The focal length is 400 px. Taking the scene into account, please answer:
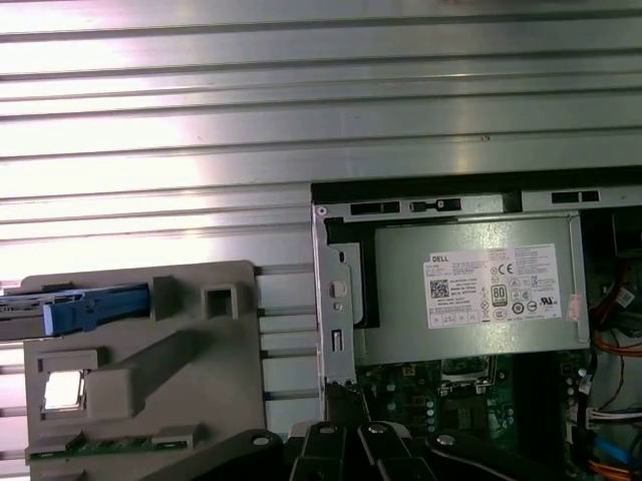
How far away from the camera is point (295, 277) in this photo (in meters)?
0.378

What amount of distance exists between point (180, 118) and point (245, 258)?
0.487 ft

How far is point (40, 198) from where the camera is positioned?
1.235 feet

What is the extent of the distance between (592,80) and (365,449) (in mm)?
443

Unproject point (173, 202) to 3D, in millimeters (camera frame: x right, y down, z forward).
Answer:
(-142, -40, 378)

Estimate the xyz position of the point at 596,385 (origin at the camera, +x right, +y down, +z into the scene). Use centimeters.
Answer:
(24.9, 12.7, 35.5)

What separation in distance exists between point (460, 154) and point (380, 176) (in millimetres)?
82

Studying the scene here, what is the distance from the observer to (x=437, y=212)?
8.44 inches

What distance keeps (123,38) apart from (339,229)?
12.82 inches

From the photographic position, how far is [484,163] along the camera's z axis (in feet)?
1.269

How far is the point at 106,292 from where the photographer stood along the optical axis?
0.888 feet

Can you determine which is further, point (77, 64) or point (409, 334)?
point (77, 64)

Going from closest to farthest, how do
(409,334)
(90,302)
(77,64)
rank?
(409,334) → (90,302) → (77,64)

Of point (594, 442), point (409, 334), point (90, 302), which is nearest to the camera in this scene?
point (409, 334)

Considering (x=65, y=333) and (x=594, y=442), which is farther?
(x=594, y=442)

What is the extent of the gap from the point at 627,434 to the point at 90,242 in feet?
1.689

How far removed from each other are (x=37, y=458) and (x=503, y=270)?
402mm

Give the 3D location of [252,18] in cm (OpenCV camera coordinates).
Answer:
(-6.7, -22.1, 38.3)

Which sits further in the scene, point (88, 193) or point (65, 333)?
point (88, 193)

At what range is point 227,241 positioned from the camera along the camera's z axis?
14.87 inches

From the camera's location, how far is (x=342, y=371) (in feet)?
0.673

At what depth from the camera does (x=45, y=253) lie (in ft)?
1.227

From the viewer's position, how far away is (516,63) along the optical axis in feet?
1.279
